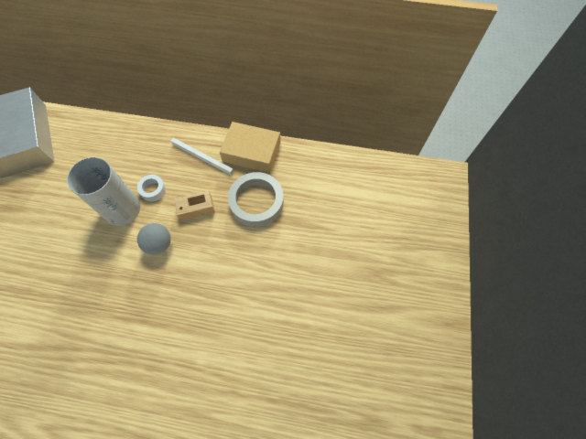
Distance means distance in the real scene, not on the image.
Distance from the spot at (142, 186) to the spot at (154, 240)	142 mm
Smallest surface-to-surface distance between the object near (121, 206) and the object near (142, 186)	8 mm
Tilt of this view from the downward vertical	24°
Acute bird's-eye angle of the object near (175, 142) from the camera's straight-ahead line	59°
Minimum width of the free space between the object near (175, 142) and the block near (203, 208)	60 mm
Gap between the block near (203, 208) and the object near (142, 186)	38 mm
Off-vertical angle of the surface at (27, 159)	0°
